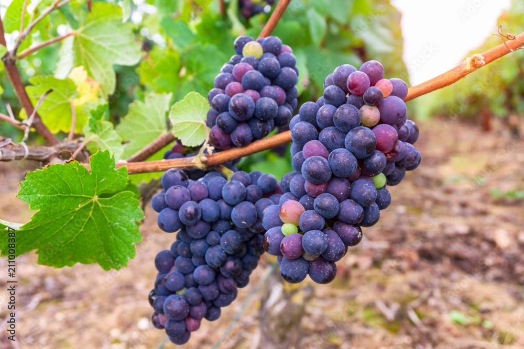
- What gripper opening do I need for the brown vine stem seen at (41, 45) (centimetres)?
- 0.4 cm
- Compute the depth of the large lobed leaf seen at (144, 122) in camera coordinates. Give it in centimetres.
- 33.3 cm
- To pick up the individual purple grape seen at (360, 142), how wide is it across (centimetres)?
- 1.4 cm
- What is the length of the grape cluster seen at (340, 170) at its widest or tallest, whichever is longer (centimetres)?
- 11.5 cm
- From the camera's point of view, is the green grape leaf seen at (100, 45) or the brown vine stem seen at (41, 45) farther away?
- the green grape leaf
